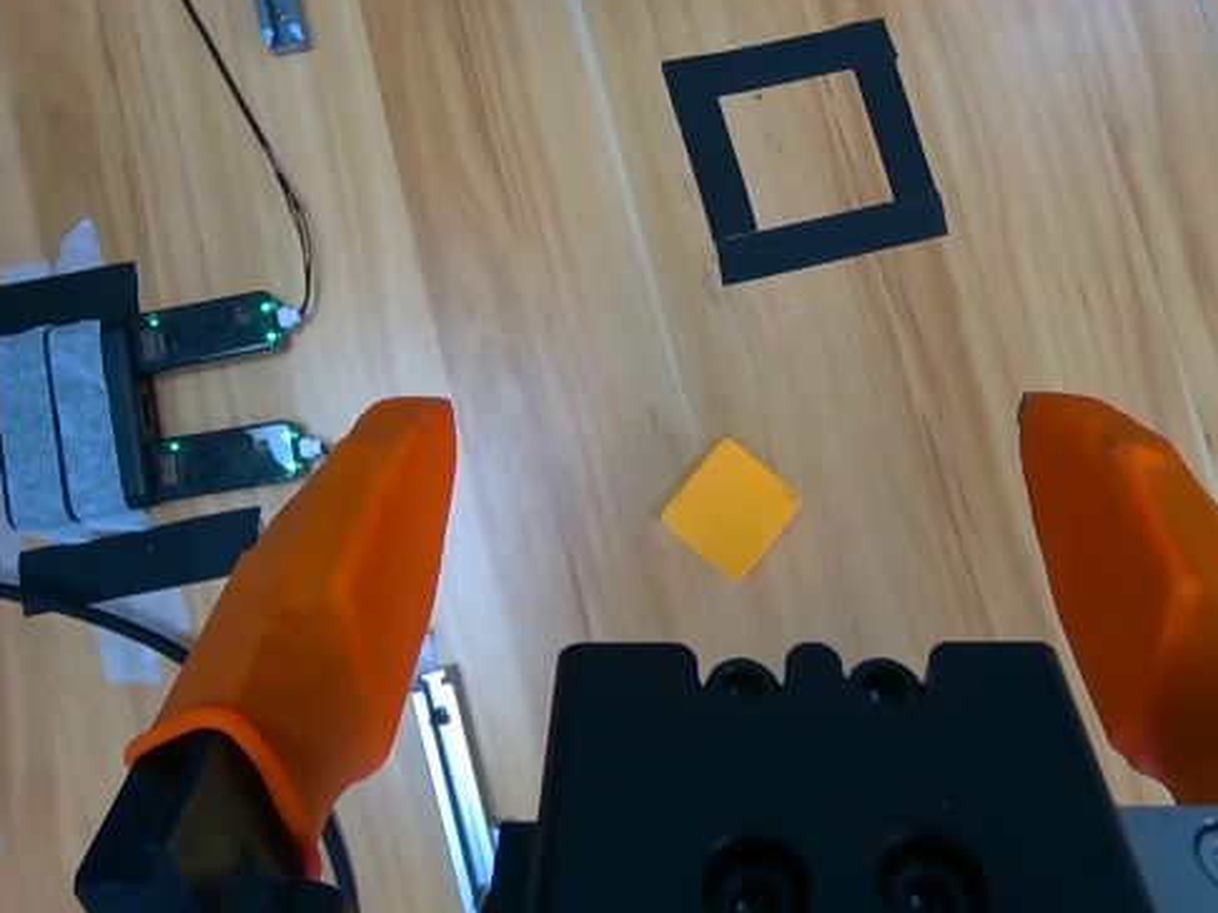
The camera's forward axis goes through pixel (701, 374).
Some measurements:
Prompt: Suppose the camera sits at the origin with axes x right, y down, z forward. Where, in inches, is the black square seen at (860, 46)?
Response: 2.8, -5.7, 17.2

